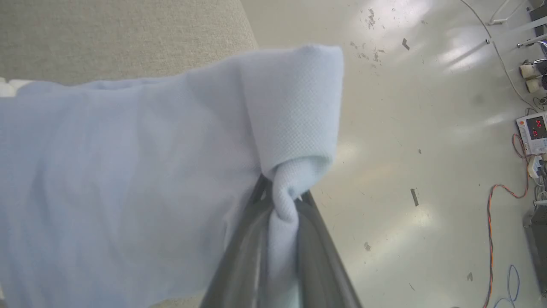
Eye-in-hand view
How big is the depth gap between pixel 42,75 and pixel 189,200 in cm? Leave out the unit. -> 2.1
Check which of pixel 57,31 and pixel 158,206 is farther from the camera. -> pixel 57,31
Give me the range from the camera to pixel 61,16. [cm] Leave out the unit. -> 16.7
